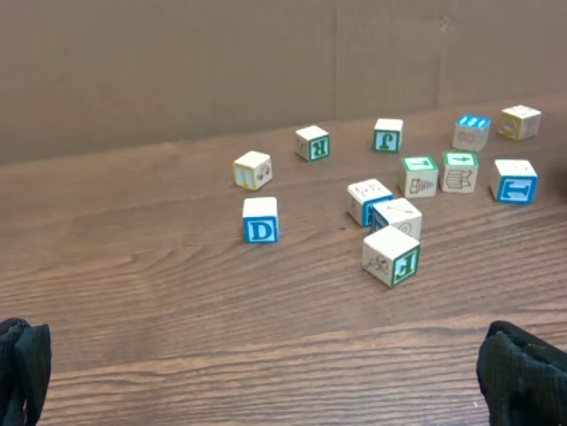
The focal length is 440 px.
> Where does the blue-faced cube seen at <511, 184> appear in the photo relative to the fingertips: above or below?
Above.
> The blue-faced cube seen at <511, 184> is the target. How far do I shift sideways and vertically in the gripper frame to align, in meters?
0.246 meters right / 0.099 meters down.
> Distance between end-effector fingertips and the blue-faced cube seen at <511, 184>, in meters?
0.397 meters.
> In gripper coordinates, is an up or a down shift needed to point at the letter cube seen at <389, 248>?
Down.
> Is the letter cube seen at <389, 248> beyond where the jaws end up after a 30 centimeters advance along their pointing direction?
Nope.
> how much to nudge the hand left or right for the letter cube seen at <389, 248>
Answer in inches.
4.2 inches right.
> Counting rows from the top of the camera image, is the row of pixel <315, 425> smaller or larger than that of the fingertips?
Larger.
